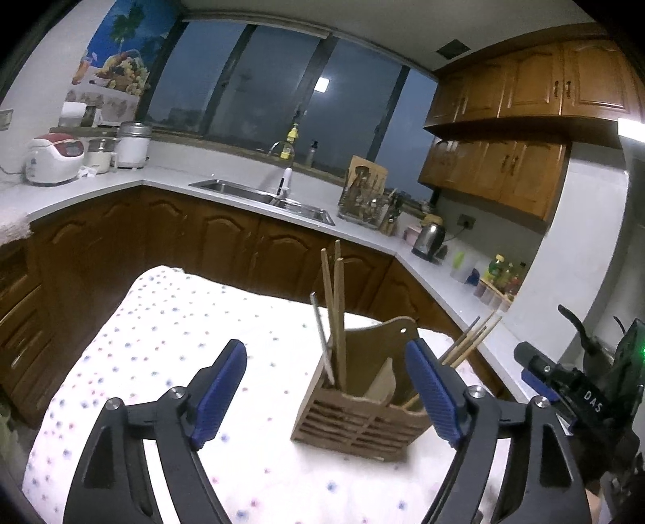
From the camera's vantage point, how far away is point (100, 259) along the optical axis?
0.923 meters

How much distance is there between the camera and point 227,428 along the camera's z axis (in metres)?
0.285

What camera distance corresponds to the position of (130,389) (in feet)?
0.880

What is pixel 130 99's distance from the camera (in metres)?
1.272

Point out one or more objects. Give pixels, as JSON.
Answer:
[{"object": "white L-shaped counter", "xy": [435, 274]}, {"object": "wooden utensil holder", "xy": [358, 419]}, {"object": "dotted white cloth", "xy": [161, 343]}, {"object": "kettle", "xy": [429, 240]}, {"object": "drying rack", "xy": [367, 202]}, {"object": "sink", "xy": [266, 196]}]

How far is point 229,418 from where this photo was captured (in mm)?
299

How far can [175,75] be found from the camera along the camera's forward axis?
153.3 centimetres
